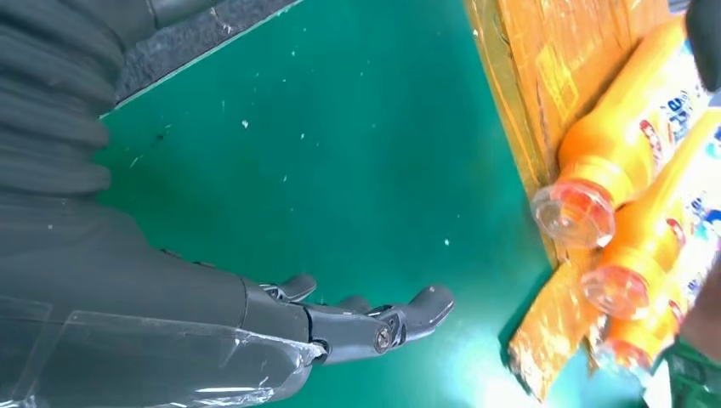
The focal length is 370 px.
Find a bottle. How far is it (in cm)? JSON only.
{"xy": [619, 144], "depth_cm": 30.9}
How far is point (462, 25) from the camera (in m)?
0.26
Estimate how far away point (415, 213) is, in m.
0.26
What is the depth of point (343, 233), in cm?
23.1
